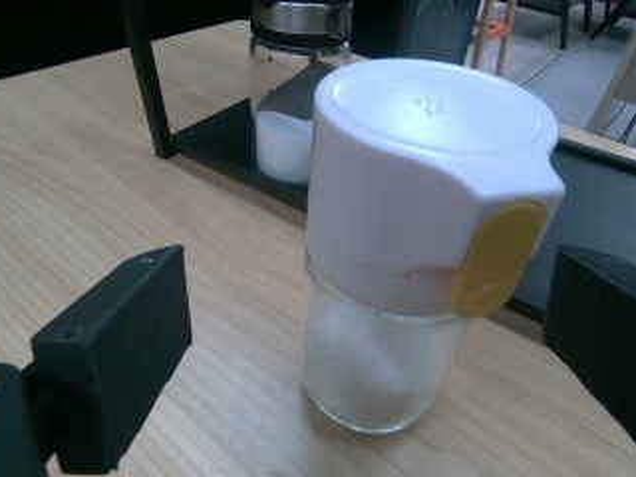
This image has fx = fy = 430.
<question>After exchanging the positions of the lid at (436,191) and the jar at (301,28), would the camera see the jar at (301,28) as the more distant of the two?</question>
<answer>No</answer>
<question>As the camera sees it, on which side, left or right, is the lid at (436,191) free to be touched without a sideways swipe also catching the jar at (301,28)?</question>
<answer>Right</answer>
<question>To nest the lid at (436,191) onto the jar at (301,28), which horizontal direction must the lid at (436,191) move as the camera sees it: left or right?</question>
<answer>Left</answer>
<question>After applying np.flipud to the image, which would appear higher, the lid at (436,191) or the jar at (301,28)?</question>
<answer>The lid</answer>
